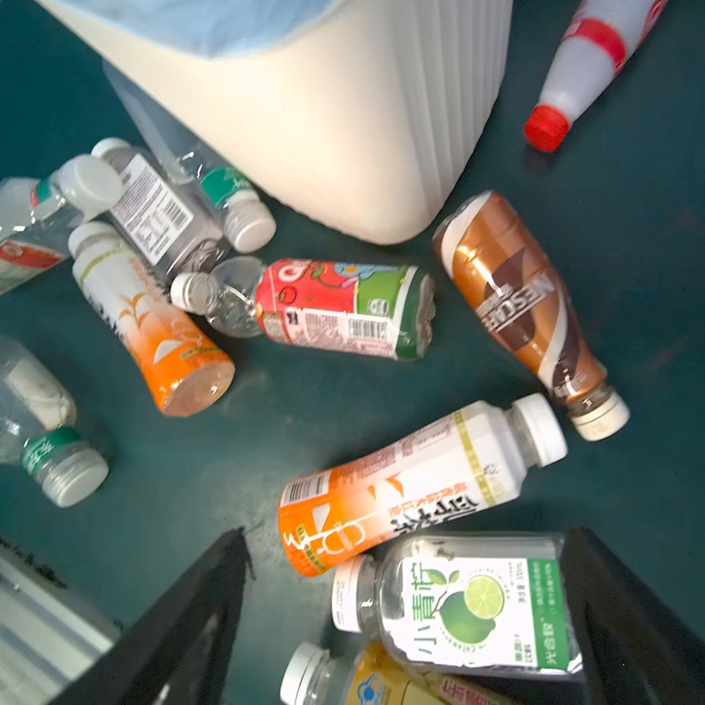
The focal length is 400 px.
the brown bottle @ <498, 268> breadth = 2 in.
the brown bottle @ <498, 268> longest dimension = 6 in.
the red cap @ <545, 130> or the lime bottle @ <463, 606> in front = The lime bottle.
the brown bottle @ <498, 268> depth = 10 in.
